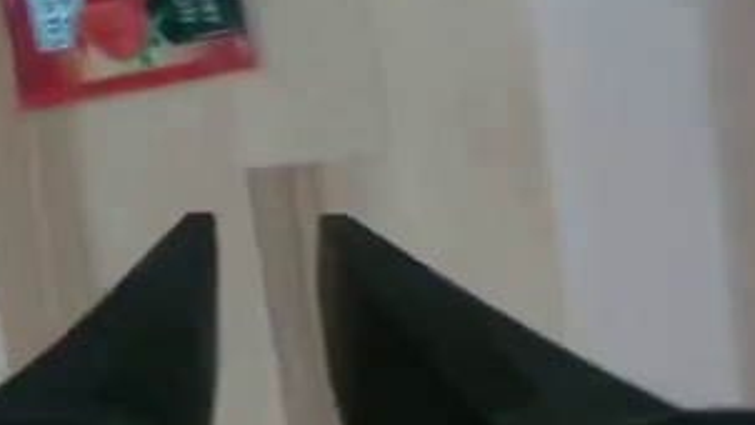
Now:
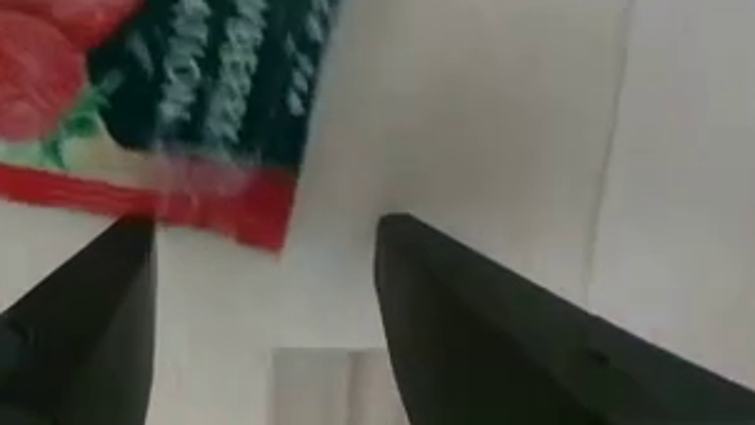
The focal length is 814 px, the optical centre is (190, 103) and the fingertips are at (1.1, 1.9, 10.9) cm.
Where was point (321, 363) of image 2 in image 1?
[271, 171]
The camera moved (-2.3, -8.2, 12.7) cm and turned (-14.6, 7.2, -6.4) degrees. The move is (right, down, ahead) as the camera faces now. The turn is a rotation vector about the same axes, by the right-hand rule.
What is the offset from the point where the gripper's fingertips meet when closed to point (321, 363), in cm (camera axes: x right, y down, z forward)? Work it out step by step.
Same point in image 1: (271, 171)
Lens distortion: small
Without the rotation = (271, 171) rotated by (14.6, -7.2, 6.4) degrees = (172, -35)
Disparity in y = -35 - 363 = -398 px
Pixels from centre = -35 - 103 = -138 px
Depth = (focal length × move down - pixels from centre × move ahead) / disparity = (814 × (-8.2) - (-138) × 12.7) / (-398) = (-6674.8 - (-1752.6)) / (-398) = -4922.2 / (-398) = 12.4 cm
Right of the camera = (x - centre x) × depth / focal length = (321 - 190) × 12.4 / 814 = 2.0 cm
Down from the camera = (y - centre y) × depth / focal length = (363 - 103) × 12.4 / 814 = 4.0 cm
Offset = (right, down, depth) - fingertips = (2.0, 4.0, 12.4) - (1.1, 1.9, 10.9) = (0.9, 2.1, 1.5) cm
Would closing now pinch that exact spot? no
